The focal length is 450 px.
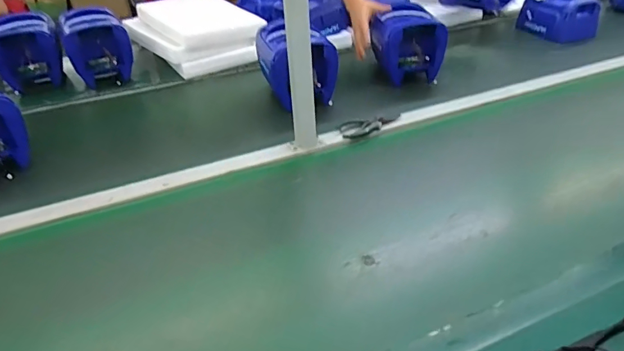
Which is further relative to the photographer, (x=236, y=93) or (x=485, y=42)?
(x=485, y=42)

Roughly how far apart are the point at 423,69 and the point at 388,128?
1.098 ft

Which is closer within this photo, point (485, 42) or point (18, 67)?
point (18, 67)

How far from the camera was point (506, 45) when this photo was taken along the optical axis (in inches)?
71.19

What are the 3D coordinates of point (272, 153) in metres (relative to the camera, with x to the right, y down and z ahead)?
(-0.088, -0.050, 1.000)

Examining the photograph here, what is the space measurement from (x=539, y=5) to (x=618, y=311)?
1377 millimetres

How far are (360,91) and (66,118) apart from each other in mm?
834

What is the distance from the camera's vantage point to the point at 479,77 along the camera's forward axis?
64.39 inches

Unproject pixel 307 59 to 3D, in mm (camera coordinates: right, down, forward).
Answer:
(-10, -236, 909)

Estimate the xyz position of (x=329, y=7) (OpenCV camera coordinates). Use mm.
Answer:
(63, -594, 1577)

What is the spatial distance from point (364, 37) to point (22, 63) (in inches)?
39.78

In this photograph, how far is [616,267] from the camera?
2.202ft

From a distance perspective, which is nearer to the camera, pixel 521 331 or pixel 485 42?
pixel 521 331

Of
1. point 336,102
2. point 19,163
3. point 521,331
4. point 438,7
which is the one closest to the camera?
point 521,331

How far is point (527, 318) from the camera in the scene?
58.1 centimetres

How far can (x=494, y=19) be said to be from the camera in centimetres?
183.9

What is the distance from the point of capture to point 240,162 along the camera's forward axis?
3.194 ft

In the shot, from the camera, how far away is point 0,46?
1.290 metres

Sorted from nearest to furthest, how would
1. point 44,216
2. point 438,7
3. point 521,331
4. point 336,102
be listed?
point 521,331 < point 44,216 < point 336,102 < point 438,7

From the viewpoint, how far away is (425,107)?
1173 mm

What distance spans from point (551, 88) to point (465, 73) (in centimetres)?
48.5

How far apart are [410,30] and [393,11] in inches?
4.90

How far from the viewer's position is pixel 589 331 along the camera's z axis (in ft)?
1.826
